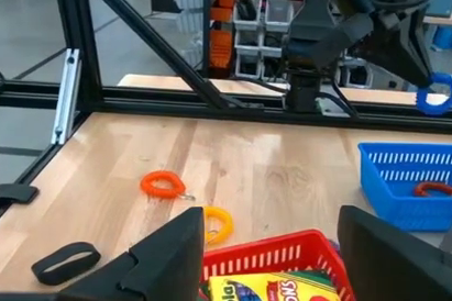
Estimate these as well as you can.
<question>Where, left or right, would the blue basket at pixel (427, 181) be in a top-bottom flipped copy of the picture? Return JSON.</question>
<answer>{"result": "right"}</answer>
<question>Once the photo is flipped left to right, which side of the frame holds the blue basket at pixel (427, 181), left or right? Return JSON.</question>
<answer>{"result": "left"}</answer>
